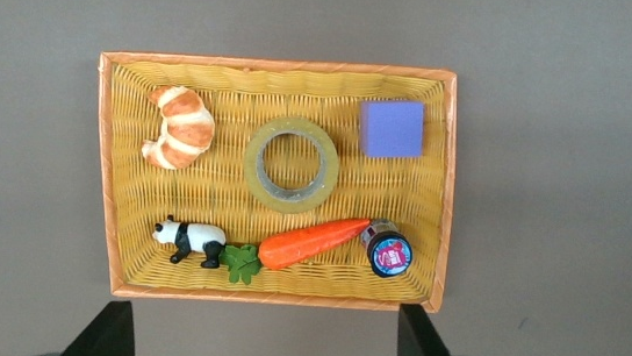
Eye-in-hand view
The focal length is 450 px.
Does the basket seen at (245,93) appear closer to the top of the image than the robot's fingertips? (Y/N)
Y

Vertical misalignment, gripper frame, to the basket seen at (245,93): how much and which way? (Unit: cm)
up by 10.9

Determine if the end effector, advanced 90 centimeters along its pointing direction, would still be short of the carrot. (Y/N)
N

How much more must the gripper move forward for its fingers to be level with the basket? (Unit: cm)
40.4

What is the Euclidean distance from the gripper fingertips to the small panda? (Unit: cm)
40.3

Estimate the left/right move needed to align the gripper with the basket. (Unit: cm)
left by 5.0

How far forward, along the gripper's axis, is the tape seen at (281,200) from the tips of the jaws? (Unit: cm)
36.2

